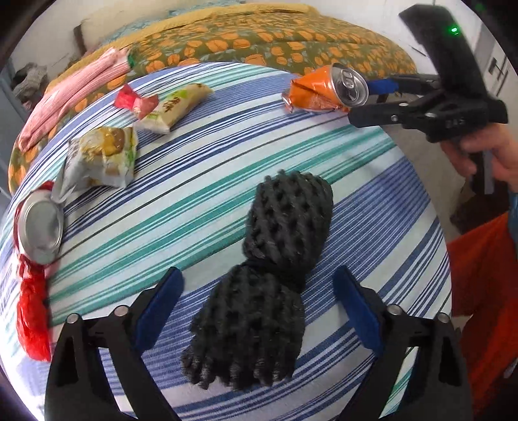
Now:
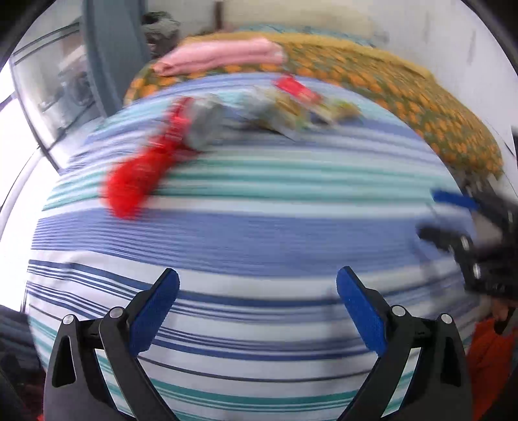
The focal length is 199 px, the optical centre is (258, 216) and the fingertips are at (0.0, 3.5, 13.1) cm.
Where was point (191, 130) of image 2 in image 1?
[32, 250]
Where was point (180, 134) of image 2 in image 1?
[28, 258]
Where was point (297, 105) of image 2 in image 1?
[122, 135]
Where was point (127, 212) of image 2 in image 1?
[46, 353]
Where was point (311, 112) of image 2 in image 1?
[143, 129]
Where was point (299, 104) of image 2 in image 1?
[127, 128]
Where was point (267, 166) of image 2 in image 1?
[105, 247]
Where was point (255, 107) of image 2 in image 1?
[71, 175]
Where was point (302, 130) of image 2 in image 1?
[135, 164]
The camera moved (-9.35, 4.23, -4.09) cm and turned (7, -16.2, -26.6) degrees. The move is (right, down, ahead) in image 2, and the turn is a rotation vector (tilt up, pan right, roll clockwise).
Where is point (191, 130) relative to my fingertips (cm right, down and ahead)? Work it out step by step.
Same point in image 1: (32, 250)
Lens distortion: too large to triangulate
Depth ≈ 17.0 cm
Right of the camera ≈ -6.4 cm
Down from the camera ≈ -8.3 cm
Offset = (right, down, depth) - fingertips = (-6.4, -8.3, 17.0) - (0.0, 3.5, 13.1) = (-6.4, -11.8, 3.9) cm
If I closed now, would that point be between the fingertips? no
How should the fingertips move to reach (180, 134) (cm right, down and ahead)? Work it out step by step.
Same point in image 1: (28, 258)
Lens distortion: too large to triangulate
Depth ≈ 16.9 cm
Right of the camera ≈ -7.4 cm
Down from the camera ≈ -7.9 cm
Offset = (right, down, depth) - fingertips = (-7.4, -7.9, 16.9) - (0.0, 3.5, 13.1) = (-7.4, -11.4, 3.8) cm
If I closed now, would that point be between the fingertips? no
